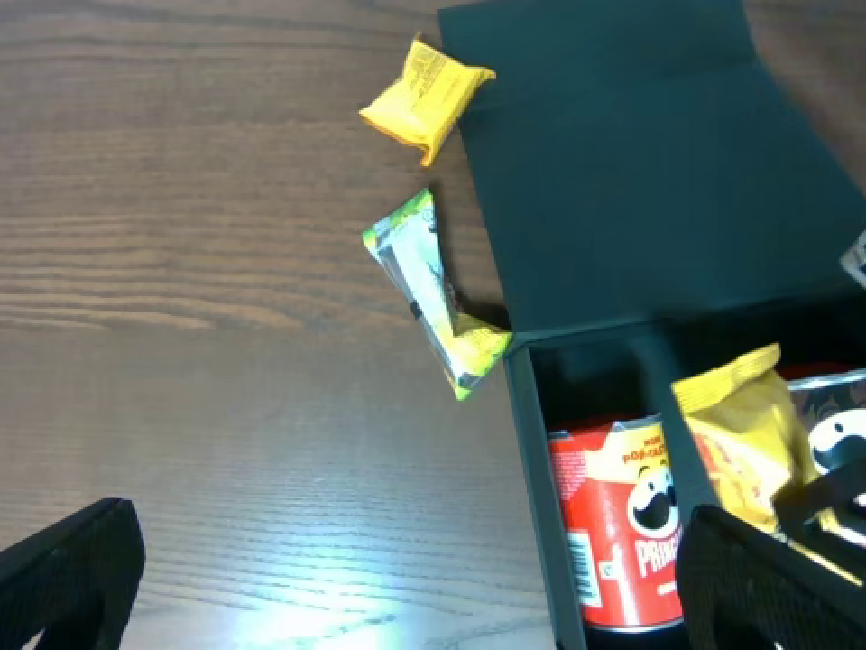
[request] Tell me the end-effector-frame translation to the yellow snack packet @ <414, 111>. No need to be exact. Say it as you would aloud.
[reply] right by one centimetre / up by three centimetres / forward by thirty-two centimetres
[request] Tell me the sideways distance I'd have to cover to line up with the can @ <610, 457>. No need to be exact. Say it as you would aloud.
[reply] right by ten centimetres
[request] how far left or right do the fingers have to go to be in line with the lid
No need to be exact. Say it as you would aloud.
[reply] right by fifteen centimetres
[request] Measured only along the gripper's pointing direction, how far away from the fingertips is the lid? No need to be exact. Say it as you would aloud.
[reply] twenty-five centimetres
[request] i need the depth for the can @ <610, 457>
No need to be exact. Say it as you would aloud.
[reply] twenty-nine centimetres
